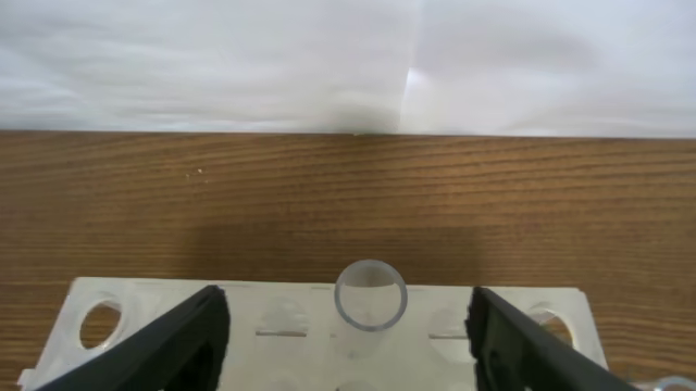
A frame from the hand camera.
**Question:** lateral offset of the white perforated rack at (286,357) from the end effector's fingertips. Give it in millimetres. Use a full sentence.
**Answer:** With respect to the gripper tips, the lateral displacement of the white perforated rack at (286,357) is 20mm to the left.

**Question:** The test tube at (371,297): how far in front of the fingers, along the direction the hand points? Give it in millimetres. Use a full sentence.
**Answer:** Only counting the approach direction, the test tube at (371,297) is forward of the fingertip plane by 18mm.

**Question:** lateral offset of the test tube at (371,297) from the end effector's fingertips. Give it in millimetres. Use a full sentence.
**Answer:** Laterally, the test tube at (371,297) lies away from the gripper tips by 6mm to the right.

